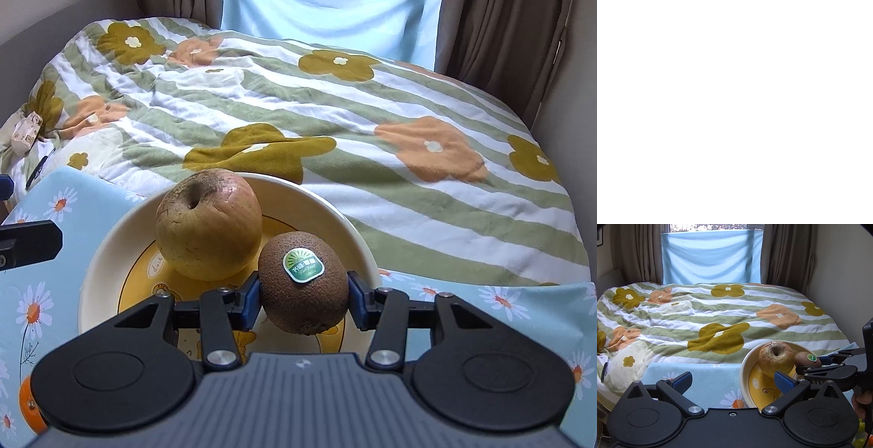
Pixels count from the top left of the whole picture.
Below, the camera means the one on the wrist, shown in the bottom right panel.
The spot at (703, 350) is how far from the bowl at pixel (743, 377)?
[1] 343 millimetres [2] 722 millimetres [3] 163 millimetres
[1] 343 millimetres
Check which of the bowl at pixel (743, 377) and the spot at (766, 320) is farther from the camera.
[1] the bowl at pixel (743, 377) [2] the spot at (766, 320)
[2] the spot at (766, 320)
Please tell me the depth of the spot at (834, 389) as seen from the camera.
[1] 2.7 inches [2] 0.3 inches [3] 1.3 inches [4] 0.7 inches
[1] 2.7 inches
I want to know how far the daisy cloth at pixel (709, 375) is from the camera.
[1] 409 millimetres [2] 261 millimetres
[2] 261 millimetres
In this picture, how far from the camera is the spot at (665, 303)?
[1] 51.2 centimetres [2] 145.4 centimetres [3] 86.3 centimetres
[3] 86.3 centimetres
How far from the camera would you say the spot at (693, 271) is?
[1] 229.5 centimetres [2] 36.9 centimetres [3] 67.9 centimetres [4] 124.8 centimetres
[4] 124.8 centimetres
